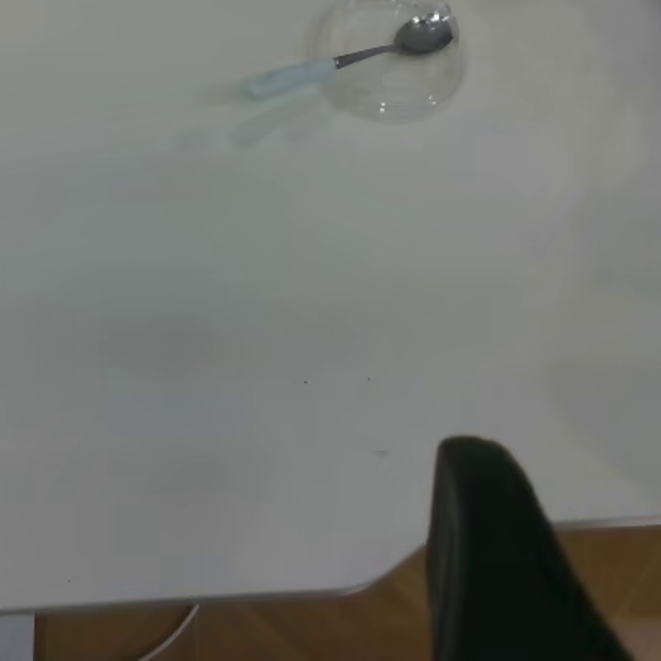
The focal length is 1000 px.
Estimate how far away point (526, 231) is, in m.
0.517
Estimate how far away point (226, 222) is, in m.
0.517
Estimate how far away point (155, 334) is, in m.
0.490
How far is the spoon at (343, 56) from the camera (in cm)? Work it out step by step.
Physical span ≈ 12.0 cm
Edge pixels: (245, 83), (451, 28)
Span in the image = sqrt((451 - 245)^2 + (83 - 28)^2) = 213 px
Depth = focal length * physical span / span in the image = 1000 * 12.0 / 213 = 56.3 cm
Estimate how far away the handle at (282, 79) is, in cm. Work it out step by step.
Physical span ≈ 5.1 cm
Edge pixels: (248, 92), (334, 62)
Span in the image = sqrt((334 - 248)^2 + (92 - 62)^2) = 91 px
Depth = focal length * physical span / span in the image = 1000 * 5.1 / 91 = 56.0 cm
